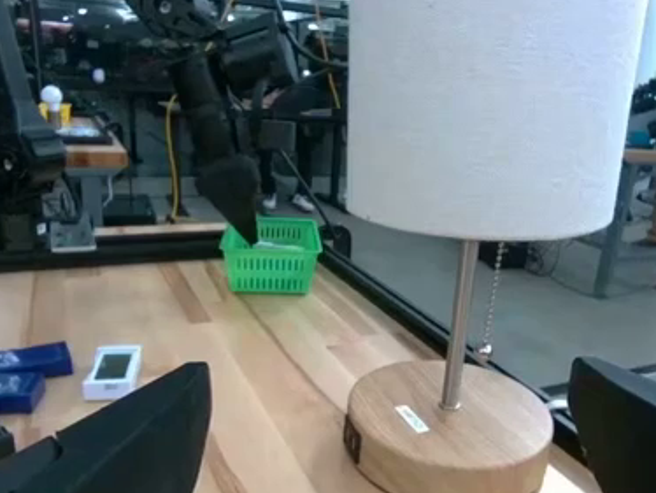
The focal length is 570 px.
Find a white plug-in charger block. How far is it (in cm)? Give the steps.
Location: (111, 383)
Edges: (90, 373), (137, 373)
Size in the image = 137 - 90 = 47 px
True size ≈ 3.6 cm
Depth = focal length * true size / size in the image = 570 * 3.6 / 47 = 43.7 cm
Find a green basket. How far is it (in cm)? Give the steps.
Location: (267, 271)
Edges: (223, 254), (316, 256)
Size in the image = sqrt((316 - 223)^2 + (256 - 254)^2) = 93 px
True size ≈ 10.4 cm
Depth = focal length * true size / size in the image = 570 * 10.4 / 93 = 63.7 cm
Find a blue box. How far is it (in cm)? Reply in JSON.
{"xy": [9, 392], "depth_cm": 40.1}
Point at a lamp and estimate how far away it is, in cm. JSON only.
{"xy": [492, 76], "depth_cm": 25.4}
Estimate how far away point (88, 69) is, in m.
3.620
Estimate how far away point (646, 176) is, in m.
3.437
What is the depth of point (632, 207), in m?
3.824
